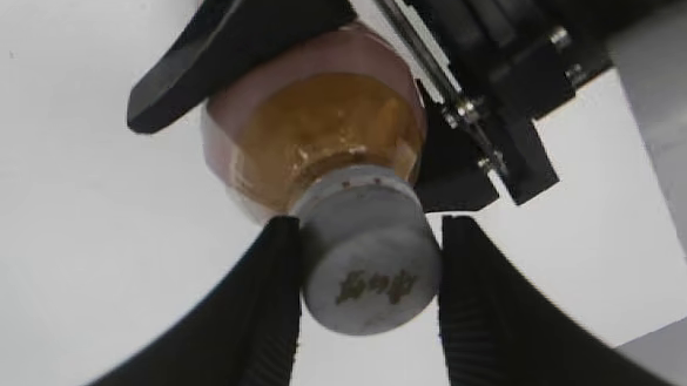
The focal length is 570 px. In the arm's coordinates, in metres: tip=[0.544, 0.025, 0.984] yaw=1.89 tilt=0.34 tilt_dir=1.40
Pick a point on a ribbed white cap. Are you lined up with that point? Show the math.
Ribbed white cap: at (369, 261)
Going straight down, the gripper lands at: (373, 262)
Error right in the picture ≈ -0.004 m
Error up in the picture ≈ 0.013 m
Picture right, in the arm's axes = (cos(yaw), sin(yaw)) = (cos(1.89), sin(1.89)) = (-0.314, 0.949)
Picture up, in the arm's axes = (-sin(yaw), cos(yaw)) = (-0.949, -0.314)
Move = error right × picture right + error up × picture up = -0.004 × (-0.314, 0.949) + 0.013 × (-0.949, -0.314) = (-0.011, -0.008) m
Target = tip + move = (0.544, 0.025) + (-0.011, -0.008) = (0.533, 0.017) m
Distance to move = √((-0.011)² + (-0.008)²) = 0.014 m
Lined up (within 0.02 m)? 0.014 < 0.02, so yes
